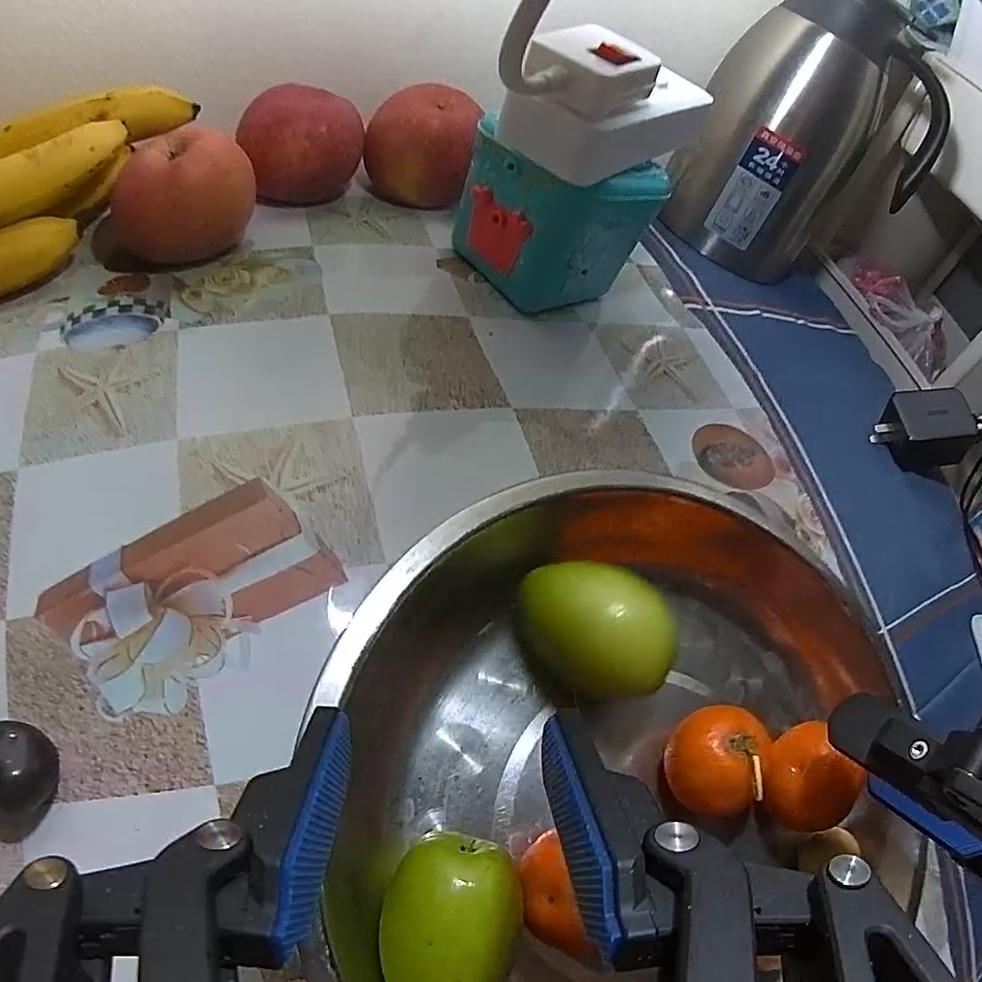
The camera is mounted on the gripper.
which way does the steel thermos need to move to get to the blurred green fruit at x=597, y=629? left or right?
left
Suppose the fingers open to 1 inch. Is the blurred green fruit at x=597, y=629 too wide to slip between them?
yes
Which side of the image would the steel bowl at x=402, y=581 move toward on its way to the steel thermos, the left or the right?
right
